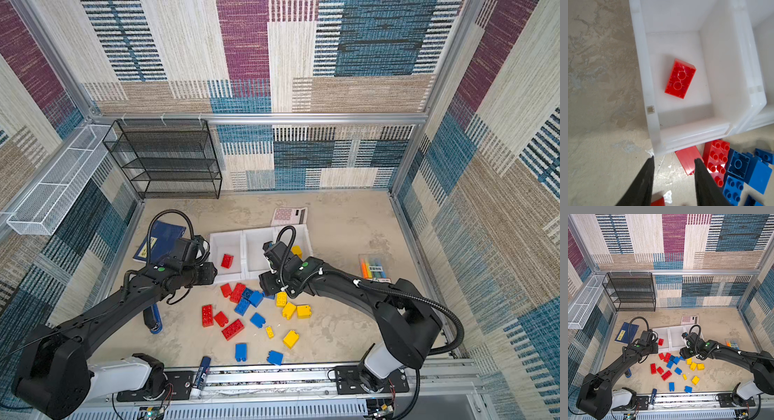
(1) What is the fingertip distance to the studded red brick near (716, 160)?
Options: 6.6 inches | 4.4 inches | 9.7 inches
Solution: 4.4 inches
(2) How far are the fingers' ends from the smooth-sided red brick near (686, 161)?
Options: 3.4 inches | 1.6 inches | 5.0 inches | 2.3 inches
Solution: 3.4 inches
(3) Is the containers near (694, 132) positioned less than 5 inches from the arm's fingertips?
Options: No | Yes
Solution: Yes
